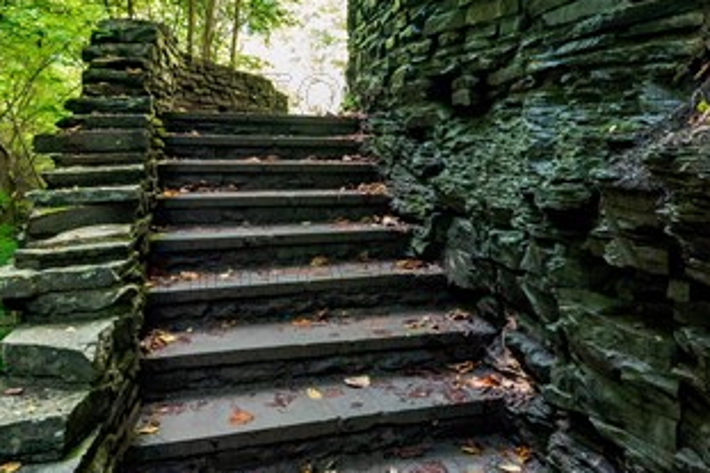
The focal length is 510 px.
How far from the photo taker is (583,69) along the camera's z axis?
206cm

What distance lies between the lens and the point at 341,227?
12.1 ft

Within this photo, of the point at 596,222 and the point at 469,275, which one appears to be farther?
the point at 469,275

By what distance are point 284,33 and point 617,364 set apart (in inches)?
538

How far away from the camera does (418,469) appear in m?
2.55

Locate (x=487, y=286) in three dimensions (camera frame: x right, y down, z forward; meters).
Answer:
(0.76, 0.26, 3.08)

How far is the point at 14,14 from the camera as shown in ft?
10.3

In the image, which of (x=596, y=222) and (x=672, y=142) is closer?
(x=672, y=142)

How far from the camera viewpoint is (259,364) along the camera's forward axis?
2.79 meters

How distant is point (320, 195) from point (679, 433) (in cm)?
258

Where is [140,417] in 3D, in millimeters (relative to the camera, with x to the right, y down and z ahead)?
(-1016, 817, 2528)

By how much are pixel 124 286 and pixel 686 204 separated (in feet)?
7.57

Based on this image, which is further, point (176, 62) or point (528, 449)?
point (176, 62)

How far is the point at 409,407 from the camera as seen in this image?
2.64 meters

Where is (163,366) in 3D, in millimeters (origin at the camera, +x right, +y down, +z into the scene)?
(-971, 624, 2669)

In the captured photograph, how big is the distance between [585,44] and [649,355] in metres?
1.20

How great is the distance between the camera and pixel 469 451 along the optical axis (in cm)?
268

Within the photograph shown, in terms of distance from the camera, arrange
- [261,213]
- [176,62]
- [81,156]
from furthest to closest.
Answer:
[176,62] → [261,213] → [81,156]

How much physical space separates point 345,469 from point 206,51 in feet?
25.4

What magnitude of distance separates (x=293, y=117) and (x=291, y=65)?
35.0 ft

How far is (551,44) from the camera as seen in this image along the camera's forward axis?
7.32ft

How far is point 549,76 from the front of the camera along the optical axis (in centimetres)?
226

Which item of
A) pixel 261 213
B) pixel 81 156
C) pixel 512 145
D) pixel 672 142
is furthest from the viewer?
pixel 261 213
